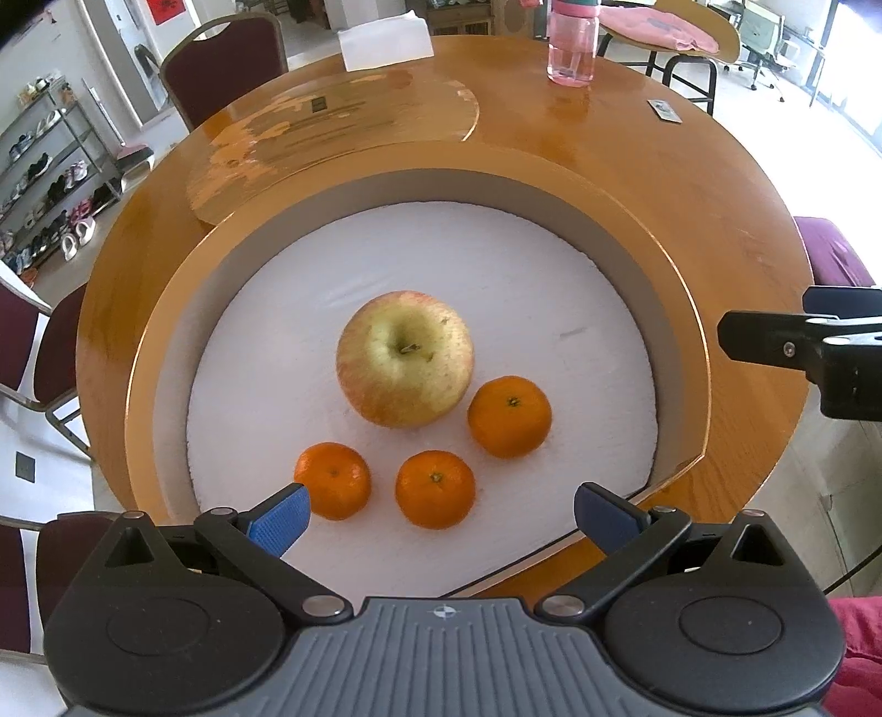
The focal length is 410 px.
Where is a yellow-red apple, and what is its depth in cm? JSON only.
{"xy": [405, 358], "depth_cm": 20.7}
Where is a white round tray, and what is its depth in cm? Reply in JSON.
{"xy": [523, 287], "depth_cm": 29.9}
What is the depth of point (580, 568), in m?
0.23
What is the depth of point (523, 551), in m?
0.23
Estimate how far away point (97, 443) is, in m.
0.29
